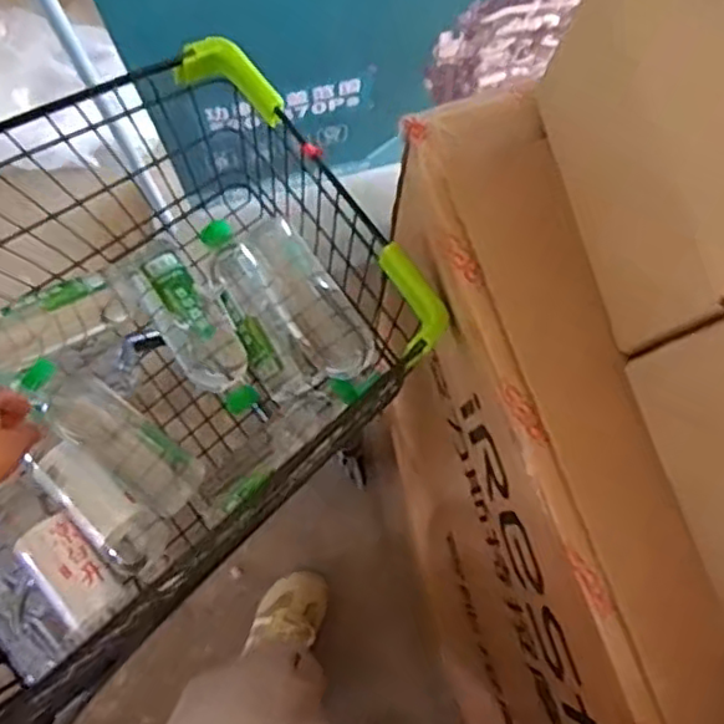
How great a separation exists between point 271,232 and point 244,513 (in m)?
0.30

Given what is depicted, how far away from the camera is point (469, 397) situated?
60.3cm

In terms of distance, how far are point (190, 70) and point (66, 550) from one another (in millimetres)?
470

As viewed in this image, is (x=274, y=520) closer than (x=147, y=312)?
No

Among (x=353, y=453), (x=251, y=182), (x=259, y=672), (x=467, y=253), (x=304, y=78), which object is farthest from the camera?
(x=353, y=453)

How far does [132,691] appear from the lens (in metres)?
1.16

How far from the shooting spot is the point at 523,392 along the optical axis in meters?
0.49

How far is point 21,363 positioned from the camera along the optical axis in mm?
771

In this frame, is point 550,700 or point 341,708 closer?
point 550,700

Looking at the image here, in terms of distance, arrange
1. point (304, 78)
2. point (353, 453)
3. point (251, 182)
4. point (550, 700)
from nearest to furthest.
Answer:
point (550, 700) < point (251, 182) < point (304, 78) < point (353, 453)

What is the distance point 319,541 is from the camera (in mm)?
1204

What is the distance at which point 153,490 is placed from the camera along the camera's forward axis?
80.3 cm

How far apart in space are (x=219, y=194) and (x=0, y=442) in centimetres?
37.9

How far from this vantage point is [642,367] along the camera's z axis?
0.46 meters

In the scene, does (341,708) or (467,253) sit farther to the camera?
(341,708)

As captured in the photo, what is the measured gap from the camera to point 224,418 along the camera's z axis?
0.82 metres

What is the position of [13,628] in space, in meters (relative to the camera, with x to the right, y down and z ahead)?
(-0.348, 0.266, 0.757)

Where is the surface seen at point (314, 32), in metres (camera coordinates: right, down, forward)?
(-0.062, -0.423, 0.976)

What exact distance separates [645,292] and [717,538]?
141mm

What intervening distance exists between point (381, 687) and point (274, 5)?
3.162ft

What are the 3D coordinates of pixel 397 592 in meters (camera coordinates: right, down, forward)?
(0.055, 0.359, 1.180)

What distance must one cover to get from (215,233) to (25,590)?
412 mm

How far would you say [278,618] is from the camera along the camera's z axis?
44.69 inches
